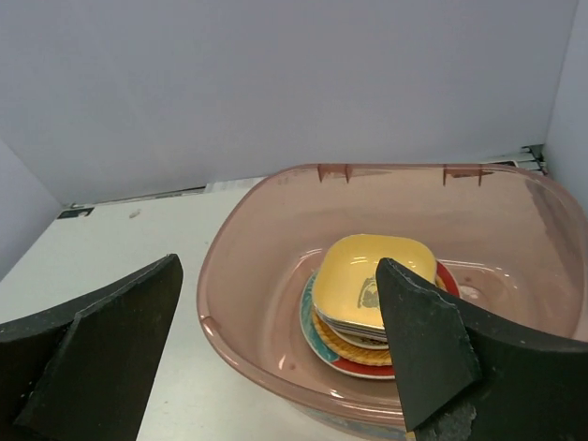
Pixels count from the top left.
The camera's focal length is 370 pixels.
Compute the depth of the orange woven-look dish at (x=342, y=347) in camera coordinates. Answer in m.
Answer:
About 0.446 m from the camera.
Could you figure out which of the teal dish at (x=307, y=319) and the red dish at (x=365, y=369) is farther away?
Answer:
The teal dish, by depth.
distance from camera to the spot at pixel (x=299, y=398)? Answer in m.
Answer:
0.309 m.
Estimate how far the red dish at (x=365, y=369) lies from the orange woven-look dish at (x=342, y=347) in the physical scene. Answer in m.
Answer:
About 0.037 m, straight-line.
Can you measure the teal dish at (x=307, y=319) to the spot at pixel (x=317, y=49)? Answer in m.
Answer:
~0.470 m
